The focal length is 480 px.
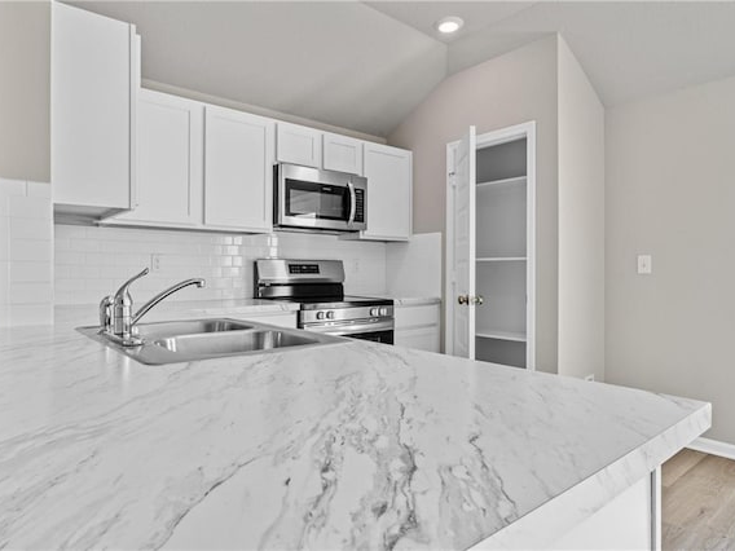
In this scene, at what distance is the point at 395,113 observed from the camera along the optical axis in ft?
13.0

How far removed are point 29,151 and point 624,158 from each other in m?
3.41

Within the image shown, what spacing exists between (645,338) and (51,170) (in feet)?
11.4

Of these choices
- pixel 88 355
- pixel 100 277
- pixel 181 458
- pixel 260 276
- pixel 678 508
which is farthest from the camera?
pixel 260 276

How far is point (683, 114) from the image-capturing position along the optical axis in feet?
9.93

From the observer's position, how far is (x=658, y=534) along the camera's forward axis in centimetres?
80

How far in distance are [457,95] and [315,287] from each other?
178 centimetres

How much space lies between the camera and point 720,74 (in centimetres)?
286

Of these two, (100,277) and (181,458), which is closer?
(181,458)

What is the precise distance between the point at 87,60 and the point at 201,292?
5.08 feet

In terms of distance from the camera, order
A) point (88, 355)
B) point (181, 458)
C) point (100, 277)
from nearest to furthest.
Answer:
point (181, 458), point (88, 355), point (100, 277)

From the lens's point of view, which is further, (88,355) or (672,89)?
(672,89)

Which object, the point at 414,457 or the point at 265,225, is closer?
the point at 414,457

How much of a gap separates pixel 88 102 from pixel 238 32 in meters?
1.06

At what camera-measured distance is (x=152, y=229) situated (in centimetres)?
305

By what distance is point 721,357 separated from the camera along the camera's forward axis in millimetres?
2890

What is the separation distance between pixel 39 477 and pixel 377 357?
2.47ft

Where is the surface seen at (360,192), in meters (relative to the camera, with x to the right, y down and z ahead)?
(-0.05, -0.62, 3.60)

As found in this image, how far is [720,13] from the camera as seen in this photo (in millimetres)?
2591

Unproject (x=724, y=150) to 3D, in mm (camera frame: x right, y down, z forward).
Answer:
(2071, -726, 2864)

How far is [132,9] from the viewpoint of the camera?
8.32 ft

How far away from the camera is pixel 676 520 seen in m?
2.19

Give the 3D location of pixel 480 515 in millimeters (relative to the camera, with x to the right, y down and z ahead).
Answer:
(95, 202, 410)
